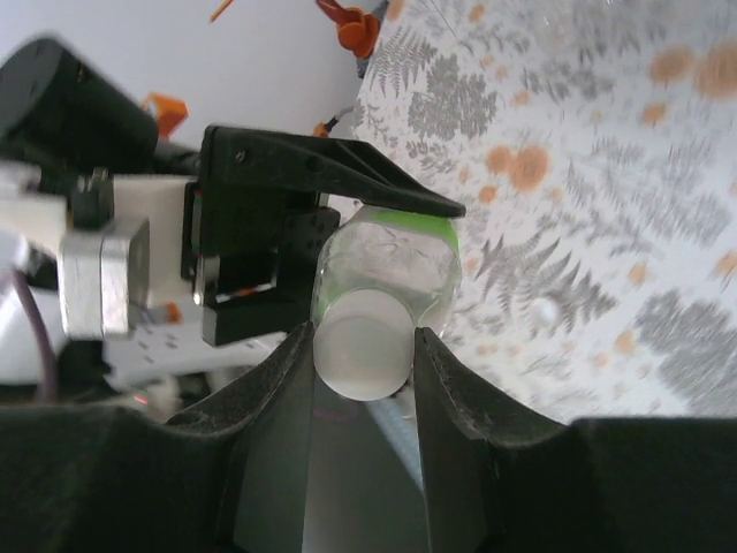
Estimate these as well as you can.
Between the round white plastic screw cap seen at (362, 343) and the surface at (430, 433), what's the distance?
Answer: 1.4 in
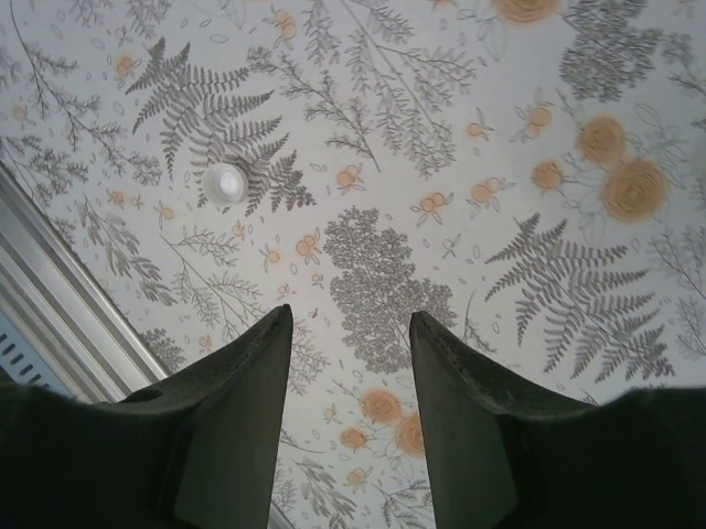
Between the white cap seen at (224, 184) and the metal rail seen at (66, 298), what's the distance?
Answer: 7.1 in
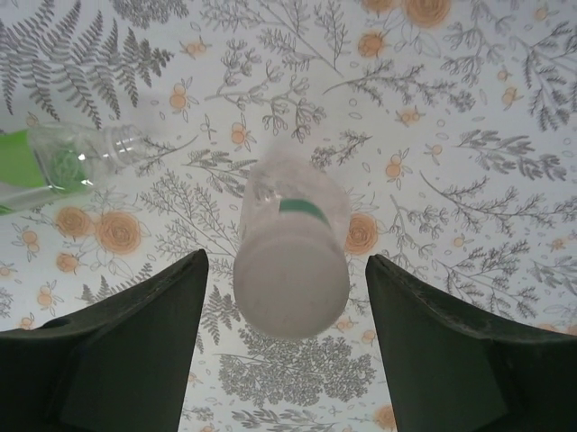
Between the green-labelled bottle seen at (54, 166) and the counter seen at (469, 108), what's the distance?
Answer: 13.1 in
